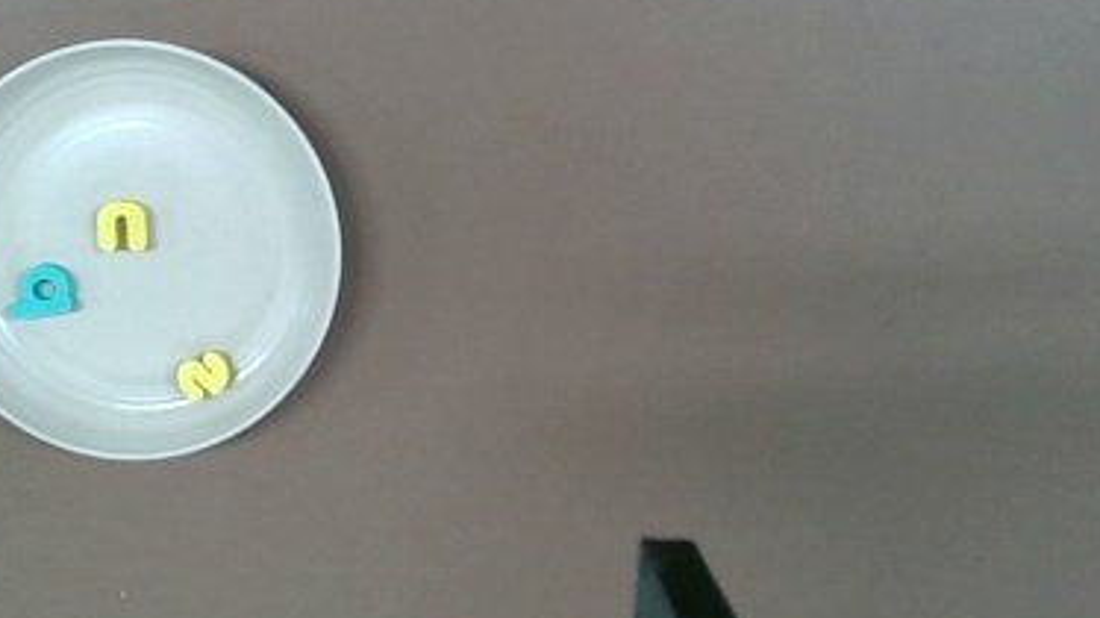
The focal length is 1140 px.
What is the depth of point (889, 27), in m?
0.542
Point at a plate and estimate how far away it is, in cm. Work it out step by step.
Position in the image: (180, 319)
Opposite edges: (127, 42), (127, 457)
Span in the image = 457 − 42 = 415 px
Actual span ≈ 19.8 cm
Depth = focal length × actual span ÷ span in the image = 1140 × 19.8 ÷ 415 = 54.4 cm
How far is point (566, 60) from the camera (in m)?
0.544
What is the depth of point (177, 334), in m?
0.554
